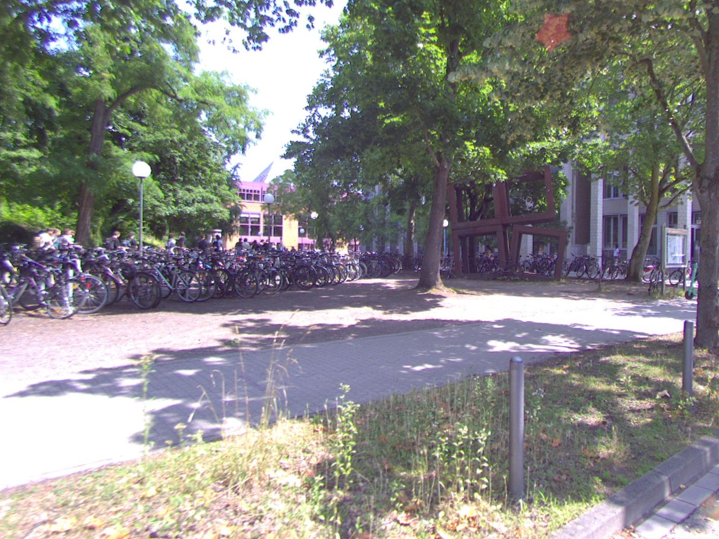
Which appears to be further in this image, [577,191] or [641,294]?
[577,191]

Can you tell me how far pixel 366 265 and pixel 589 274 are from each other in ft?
35.8

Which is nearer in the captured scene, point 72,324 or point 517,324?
point 72,324

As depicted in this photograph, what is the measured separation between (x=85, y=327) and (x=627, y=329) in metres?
8.83

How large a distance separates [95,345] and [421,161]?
33.8 ft

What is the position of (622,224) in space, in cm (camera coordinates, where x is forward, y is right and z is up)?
(4121, 2243, 367)

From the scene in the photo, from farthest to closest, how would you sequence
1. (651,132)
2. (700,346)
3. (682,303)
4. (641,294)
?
1. (651,132)
2. (641,294)
3. (682,303)
4. (700,346)

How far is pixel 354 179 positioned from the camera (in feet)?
85.9

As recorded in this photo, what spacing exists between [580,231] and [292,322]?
140 feet

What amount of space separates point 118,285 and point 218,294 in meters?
2.80

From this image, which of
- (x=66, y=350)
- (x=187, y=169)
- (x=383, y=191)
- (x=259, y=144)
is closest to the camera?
(x=66, y=350)

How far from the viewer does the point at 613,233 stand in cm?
4177

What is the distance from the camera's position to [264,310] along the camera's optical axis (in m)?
9.86

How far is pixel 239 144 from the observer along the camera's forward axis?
87.6ft

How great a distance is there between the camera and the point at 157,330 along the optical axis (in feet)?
25.4

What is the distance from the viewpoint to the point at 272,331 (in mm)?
7973

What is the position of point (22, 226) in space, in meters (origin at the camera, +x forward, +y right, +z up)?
(31.97, -20.21, 2.51)

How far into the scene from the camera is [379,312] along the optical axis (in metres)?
10.4

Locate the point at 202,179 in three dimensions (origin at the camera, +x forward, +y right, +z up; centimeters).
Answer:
(3606, -1089, 609)

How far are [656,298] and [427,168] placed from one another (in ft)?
25.6

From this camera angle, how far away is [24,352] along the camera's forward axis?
618 centimetres

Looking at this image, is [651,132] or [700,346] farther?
[651,132]

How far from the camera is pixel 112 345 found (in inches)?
262
